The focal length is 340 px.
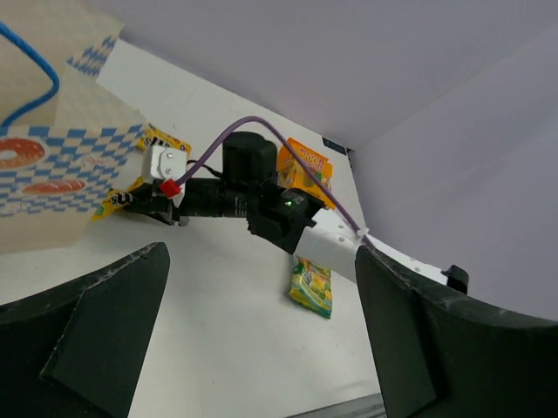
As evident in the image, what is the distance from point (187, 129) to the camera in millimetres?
684

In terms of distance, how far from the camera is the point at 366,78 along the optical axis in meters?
0.846

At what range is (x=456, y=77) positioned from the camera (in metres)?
0.876

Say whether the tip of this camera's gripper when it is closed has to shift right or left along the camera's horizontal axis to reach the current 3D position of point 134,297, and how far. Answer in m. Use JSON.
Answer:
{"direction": "left", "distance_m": 0.042}

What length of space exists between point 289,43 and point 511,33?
0.508 m

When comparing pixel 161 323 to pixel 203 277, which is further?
pixel 203 277

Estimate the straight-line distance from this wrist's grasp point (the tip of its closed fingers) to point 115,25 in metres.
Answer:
0.268

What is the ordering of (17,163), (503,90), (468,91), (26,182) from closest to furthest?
(17,163)
(26,182)
(503,90)
(468,91)

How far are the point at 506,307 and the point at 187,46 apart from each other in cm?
88.6

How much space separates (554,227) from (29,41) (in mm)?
901

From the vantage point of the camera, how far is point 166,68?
2.343ft

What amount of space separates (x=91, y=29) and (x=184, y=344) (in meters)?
0.420

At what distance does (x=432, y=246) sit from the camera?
889 mm

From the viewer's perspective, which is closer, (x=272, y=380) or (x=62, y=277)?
(x=62, y=277)

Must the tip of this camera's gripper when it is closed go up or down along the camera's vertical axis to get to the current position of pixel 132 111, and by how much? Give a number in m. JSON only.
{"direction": "up", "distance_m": 0.100}

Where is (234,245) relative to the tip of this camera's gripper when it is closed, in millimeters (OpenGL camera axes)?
(-66, -45, -500)

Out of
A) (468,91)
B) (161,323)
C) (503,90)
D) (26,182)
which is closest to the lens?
(26,182)

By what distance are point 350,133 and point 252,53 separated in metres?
0.426

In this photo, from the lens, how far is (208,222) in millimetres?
631

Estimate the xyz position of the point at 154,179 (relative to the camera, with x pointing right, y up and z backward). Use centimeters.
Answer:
(-13.5, 3.7, -39.3)

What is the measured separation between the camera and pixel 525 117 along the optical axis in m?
0.773

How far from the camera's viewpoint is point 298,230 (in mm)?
432

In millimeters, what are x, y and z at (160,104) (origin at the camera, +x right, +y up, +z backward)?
(-218, 210, -666)

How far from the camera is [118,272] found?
106mm

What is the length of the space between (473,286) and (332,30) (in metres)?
0.660

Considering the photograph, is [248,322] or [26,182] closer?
[26,182]

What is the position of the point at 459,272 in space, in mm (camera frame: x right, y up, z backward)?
(230, -74, -418)
